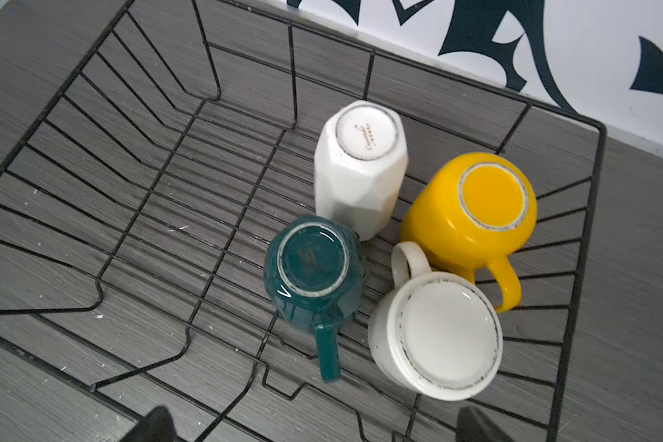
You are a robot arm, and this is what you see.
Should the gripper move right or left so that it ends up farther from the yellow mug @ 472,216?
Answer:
Left.
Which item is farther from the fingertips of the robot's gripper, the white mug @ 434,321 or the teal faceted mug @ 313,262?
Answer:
The white mug.
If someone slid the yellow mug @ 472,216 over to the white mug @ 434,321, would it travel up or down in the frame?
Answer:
Down.
